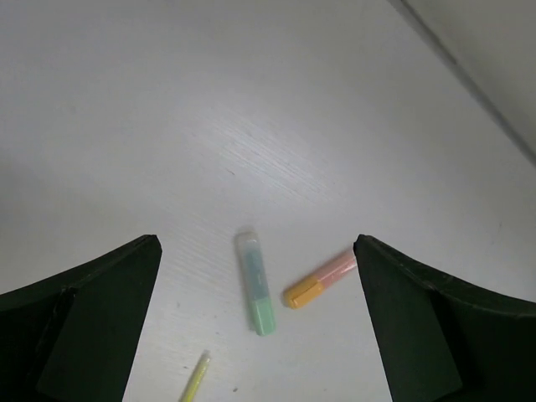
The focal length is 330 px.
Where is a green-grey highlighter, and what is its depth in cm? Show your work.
Position in the image: (248, 246)
Edges: (246, 285), (266, 281)
Size in pixels = √((266 - 246)² + (285 - 281)²) = 20 px
Actual size ≈ 2.3 cm
Distance from the camera = focal length × actual size / size in pixels = 330 × 2.3 / 20 = 37.9 cm
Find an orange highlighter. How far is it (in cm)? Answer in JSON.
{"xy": [311, 286], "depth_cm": 38.2}
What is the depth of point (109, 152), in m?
0.292
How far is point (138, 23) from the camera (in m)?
0.285
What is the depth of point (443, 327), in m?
0.076
